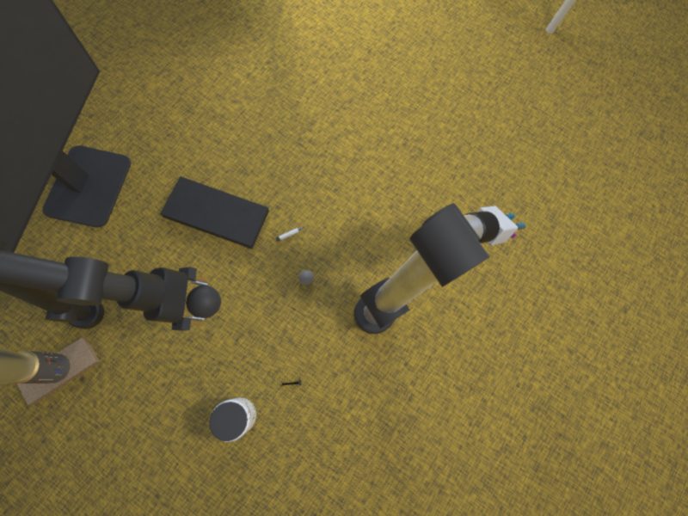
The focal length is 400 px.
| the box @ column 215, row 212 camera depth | 1.07 m |
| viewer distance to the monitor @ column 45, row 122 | 0.89 m |
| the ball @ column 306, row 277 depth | 1.03 m |
